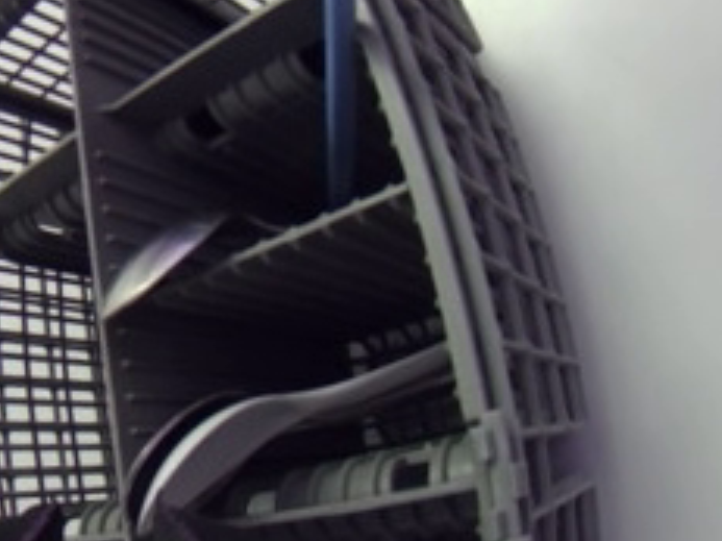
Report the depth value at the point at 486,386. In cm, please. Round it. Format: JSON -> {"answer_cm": 11}
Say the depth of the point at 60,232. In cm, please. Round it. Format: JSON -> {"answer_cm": 20}
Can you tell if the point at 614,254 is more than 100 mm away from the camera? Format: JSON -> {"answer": true}
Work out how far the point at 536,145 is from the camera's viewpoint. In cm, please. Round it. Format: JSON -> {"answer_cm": 23}
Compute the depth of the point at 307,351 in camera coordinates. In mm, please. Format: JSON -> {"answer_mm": 207}
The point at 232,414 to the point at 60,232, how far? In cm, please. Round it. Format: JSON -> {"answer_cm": 10}
